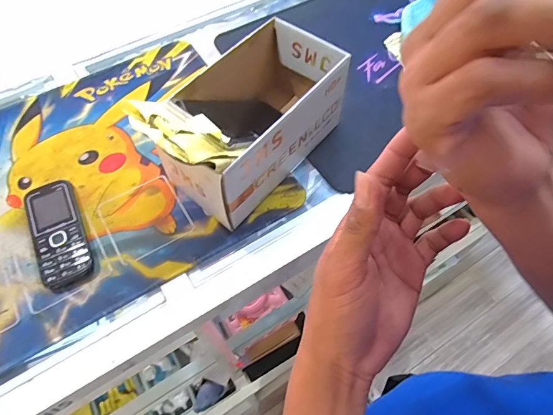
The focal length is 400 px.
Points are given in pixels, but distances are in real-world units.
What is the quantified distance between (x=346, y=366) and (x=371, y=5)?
0.504 metres

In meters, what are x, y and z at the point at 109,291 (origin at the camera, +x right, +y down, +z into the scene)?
(-0.150, 0.076, 0.355)

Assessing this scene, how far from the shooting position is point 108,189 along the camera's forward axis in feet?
1.350

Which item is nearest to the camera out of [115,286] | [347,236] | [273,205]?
[347,236]

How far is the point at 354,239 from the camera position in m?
0.239

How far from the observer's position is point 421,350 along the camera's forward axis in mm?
1346

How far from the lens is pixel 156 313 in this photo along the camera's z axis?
348 mm

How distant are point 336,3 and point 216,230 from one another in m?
0.393

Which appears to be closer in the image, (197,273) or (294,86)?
(197,273)

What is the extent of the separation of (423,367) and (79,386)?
126.6 cm

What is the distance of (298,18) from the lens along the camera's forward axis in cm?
55.6

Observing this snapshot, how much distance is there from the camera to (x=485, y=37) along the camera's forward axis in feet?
0.484

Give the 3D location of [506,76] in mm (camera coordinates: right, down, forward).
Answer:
(84, -48, 144)

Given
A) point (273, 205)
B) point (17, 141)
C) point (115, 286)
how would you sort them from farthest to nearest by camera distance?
1. point (17, 141)
2. point (273, 205)
3. point (115, 286)

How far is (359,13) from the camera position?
0.555 m

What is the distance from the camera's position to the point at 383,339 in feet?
0.889

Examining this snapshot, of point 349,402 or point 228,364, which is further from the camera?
point 228,364

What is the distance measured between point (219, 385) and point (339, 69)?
0.817 m

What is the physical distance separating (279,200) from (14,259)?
258 millimetres

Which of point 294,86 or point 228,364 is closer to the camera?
point 294,86

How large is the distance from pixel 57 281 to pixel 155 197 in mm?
117

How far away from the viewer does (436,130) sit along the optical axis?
6.76 inches

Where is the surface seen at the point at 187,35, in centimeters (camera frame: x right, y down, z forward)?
(-13.0, -25.1, 57.7)
